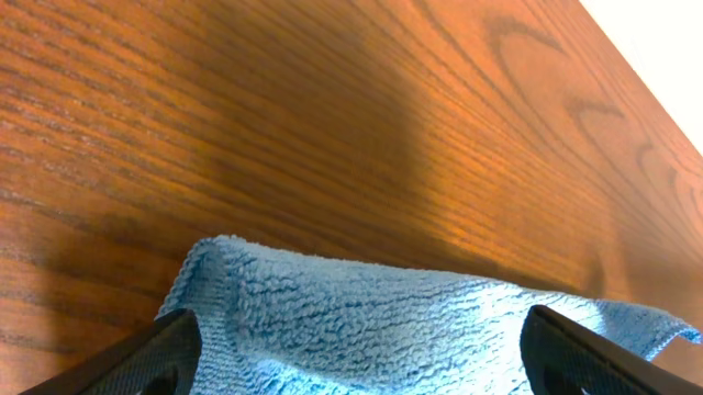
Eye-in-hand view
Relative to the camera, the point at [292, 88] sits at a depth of 14 cm.
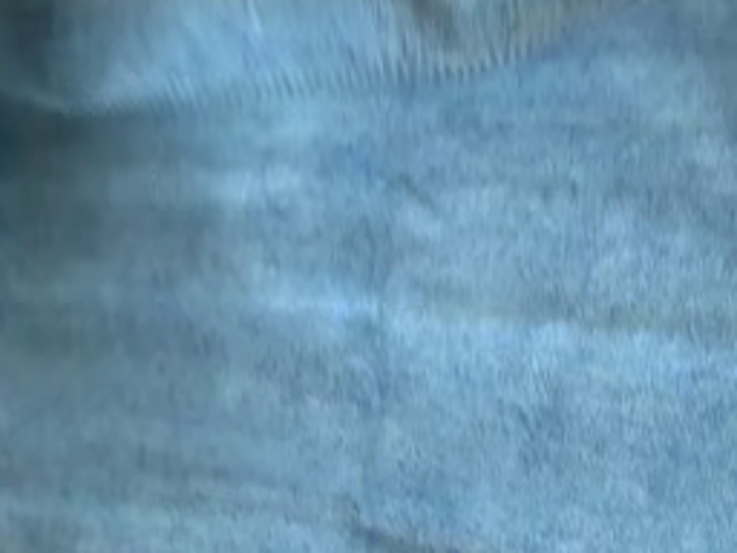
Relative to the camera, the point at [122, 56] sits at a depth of 30 cm.
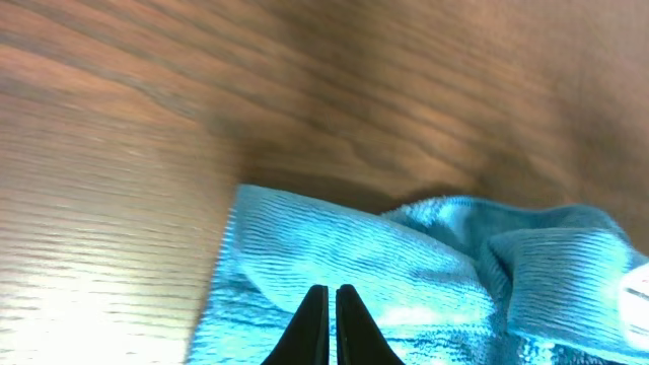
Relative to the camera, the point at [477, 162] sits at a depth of 22 cm.
